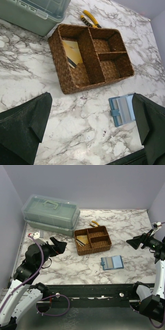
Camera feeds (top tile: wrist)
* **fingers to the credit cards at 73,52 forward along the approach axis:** 30.0 centimeters
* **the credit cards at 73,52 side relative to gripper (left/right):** Left
